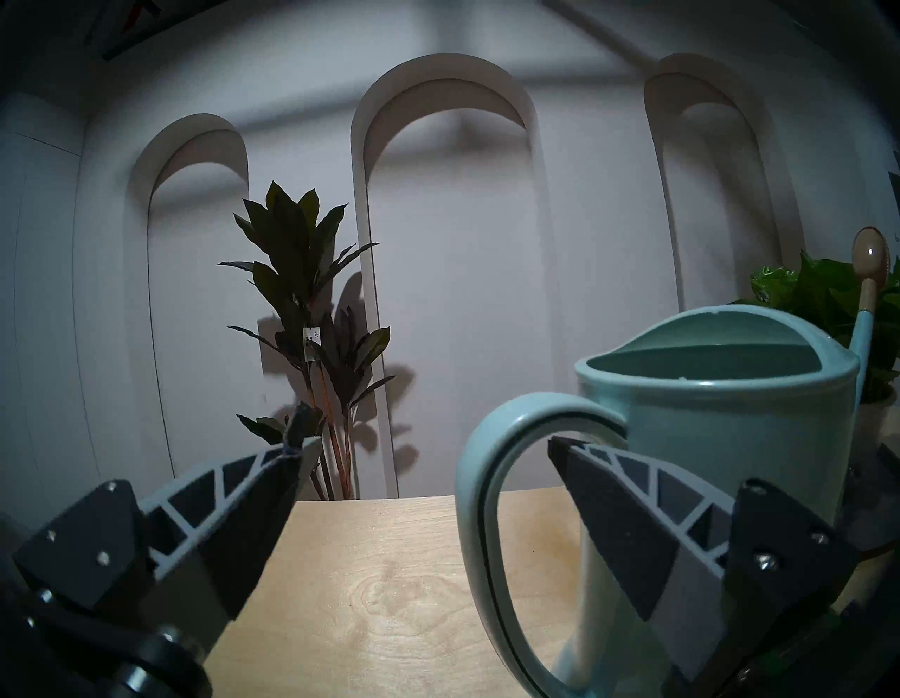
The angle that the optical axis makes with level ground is 4 degrees.
